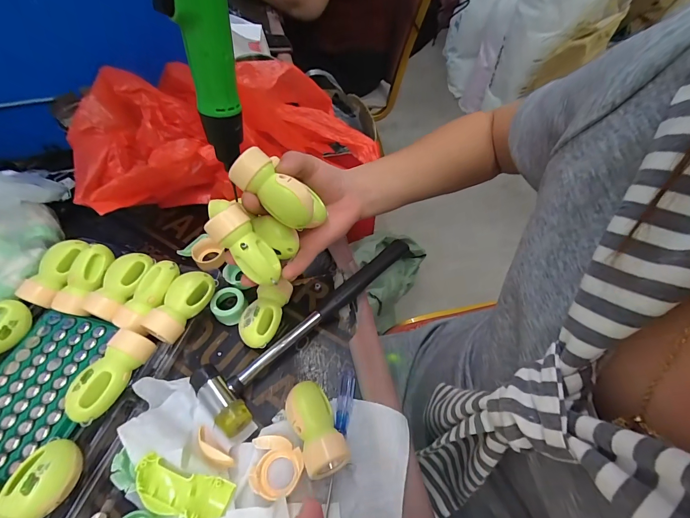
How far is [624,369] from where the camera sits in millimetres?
173

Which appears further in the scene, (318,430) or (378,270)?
(378,270)

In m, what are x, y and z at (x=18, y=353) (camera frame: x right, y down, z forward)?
(-0.283, 0.082, 0.278)

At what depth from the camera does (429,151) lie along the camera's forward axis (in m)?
0.347

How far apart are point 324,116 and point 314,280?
0.226 meters

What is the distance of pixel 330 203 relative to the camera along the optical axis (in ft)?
1.008

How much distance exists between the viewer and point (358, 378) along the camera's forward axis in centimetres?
28.4

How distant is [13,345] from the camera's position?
0.923 ft

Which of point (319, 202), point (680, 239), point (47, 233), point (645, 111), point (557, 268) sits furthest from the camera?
point (47, 233)

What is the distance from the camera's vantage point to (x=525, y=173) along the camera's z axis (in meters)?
0.288

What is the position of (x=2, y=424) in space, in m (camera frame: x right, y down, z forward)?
(-0.265, 0.128, 0.247)

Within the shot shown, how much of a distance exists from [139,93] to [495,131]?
1.294 ft

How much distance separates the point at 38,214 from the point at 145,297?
0.658 feet

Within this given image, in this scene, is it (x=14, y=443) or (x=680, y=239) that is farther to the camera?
(x=14, y=443)

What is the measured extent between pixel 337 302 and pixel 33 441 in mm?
257

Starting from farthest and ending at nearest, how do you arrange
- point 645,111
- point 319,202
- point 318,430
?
point 319,202 → point 318,430 → point 645,111

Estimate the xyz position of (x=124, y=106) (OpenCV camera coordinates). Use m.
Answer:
(-0.244, -0.168, 0.359)

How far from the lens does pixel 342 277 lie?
14.00 inches

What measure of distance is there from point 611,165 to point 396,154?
20.3cm

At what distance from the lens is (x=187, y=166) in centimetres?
34.6

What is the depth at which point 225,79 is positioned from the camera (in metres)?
0.238

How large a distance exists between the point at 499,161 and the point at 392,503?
35.3 centimetres

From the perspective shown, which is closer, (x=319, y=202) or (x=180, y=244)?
(x=319, y=202)
